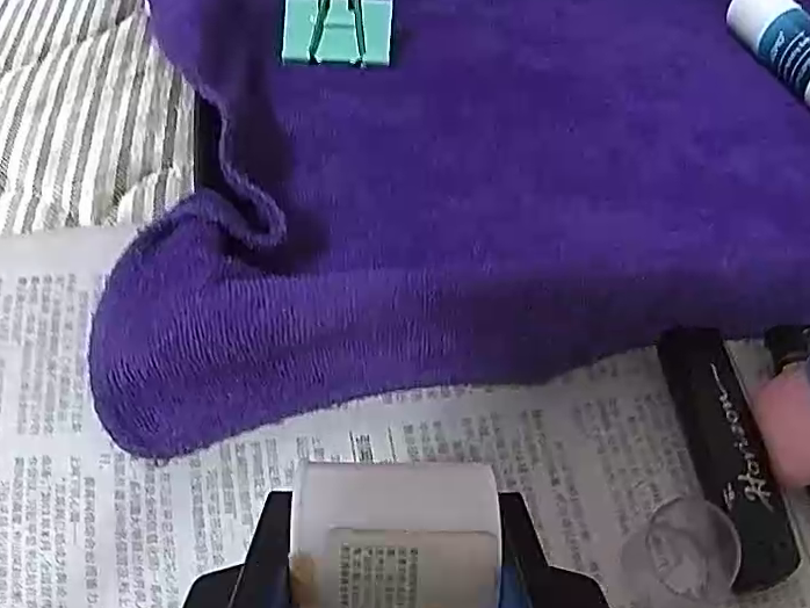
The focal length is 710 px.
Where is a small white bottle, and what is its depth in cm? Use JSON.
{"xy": [393, 543], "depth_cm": 9.7}
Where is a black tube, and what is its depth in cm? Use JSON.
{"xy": [730, 456], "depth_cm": 17.8}
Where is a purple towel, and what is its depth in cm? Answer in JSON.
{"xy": [579, 178], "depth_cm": 23.8}
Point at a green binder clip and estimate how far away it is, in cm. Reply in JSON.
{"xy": [338, 27], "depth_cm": 25.2}
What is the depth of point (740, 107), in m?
0.277
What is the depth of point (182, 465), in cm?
17.3
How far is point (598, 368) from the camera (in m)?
0.202
